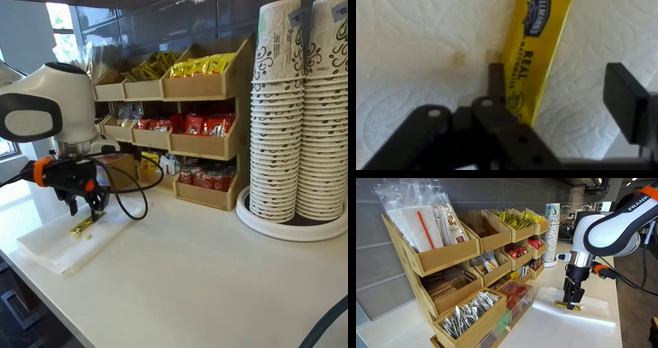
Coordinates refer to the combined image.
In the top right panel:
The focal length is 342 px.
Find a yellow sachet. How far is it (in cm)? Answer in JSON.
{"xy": [538, 48], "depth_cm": 15.3}
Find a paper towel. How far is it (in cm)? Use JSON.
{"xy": [381, 23], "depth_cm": 14.4}
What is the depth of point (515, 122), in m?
0.105
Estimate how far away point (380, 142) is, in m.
0.173
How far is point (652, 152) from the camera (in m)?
0.100
